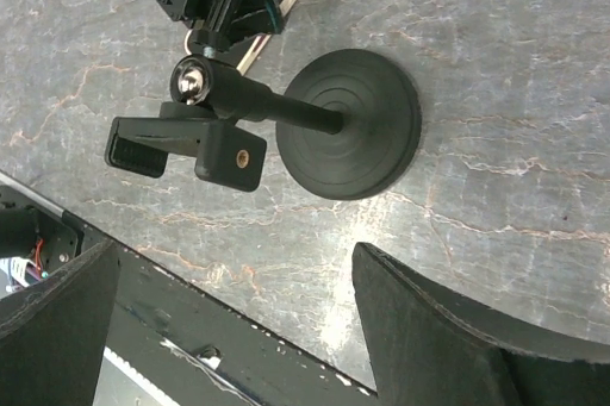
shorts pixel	Not in frame.
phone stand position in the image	<352, 126>
